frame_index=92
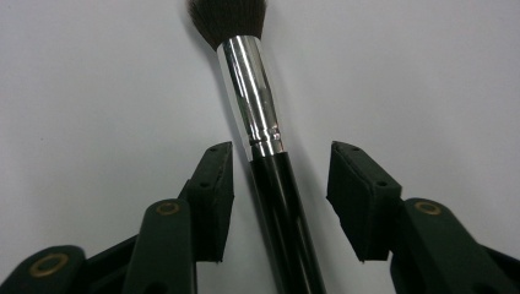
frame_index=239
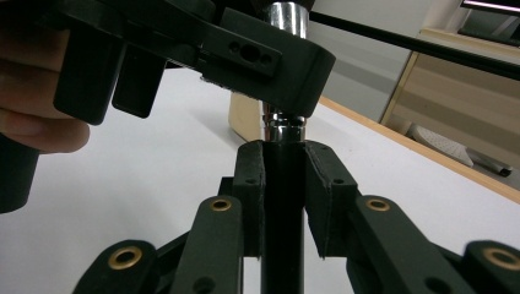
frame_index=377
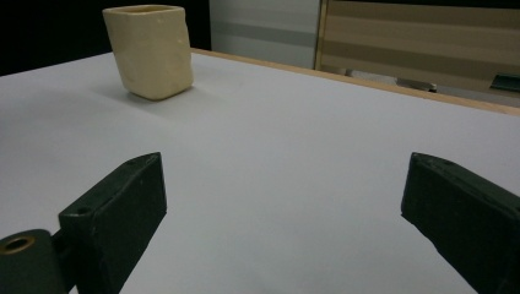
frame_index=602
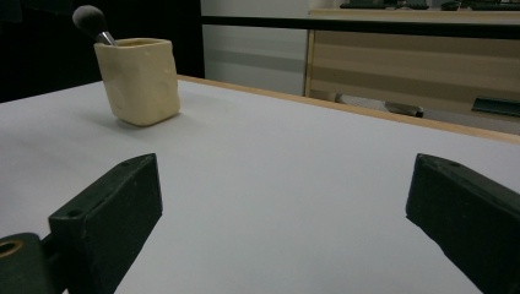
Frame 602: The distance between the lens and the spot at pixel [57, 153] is 31.2 cm.
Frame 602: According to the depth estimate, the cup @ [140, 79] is 34.6 cm from the camera.
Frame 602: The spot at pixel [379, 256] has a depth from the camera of 18.5 cm.
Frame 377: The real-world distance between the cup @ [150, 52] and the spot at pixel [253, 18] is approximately 138.7 cm.
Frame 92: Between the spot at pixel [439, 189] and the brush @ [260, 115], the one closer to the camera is the brush @ [260, 115].
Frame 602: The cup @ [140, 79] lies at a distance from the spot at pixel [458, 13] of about 123.0 cm.
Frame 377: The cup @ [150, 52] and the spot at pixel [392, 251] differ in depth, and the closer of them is the spot at pixel [392, 251].
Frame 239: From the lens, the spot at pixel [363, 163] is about 34.1 cm away.
